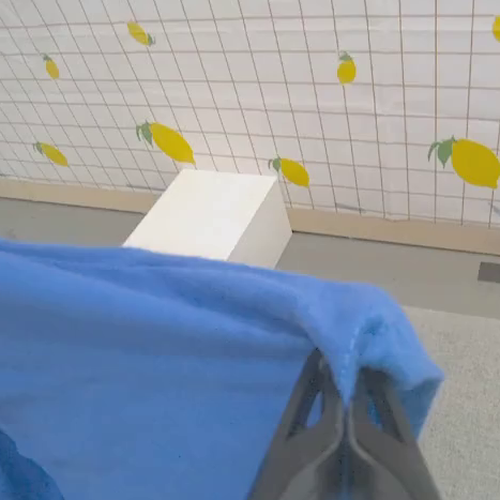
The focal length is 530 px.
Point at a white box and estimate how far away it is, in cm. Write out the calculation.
Location: (213, 217)
Endpoints: (153, 205), (289, 225)
Apparent size = √((289 - 153)² + (225 - 205)²) = 137 px
Real size ≈ 27.4 cm
Depth = focal length · real size / apparent size = 530 · 27.4 / 137 = 106.0 cm
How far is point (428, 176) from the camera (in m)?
0.93
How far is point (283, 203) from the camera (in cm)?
109.2
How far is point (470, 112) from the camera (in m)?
0.82
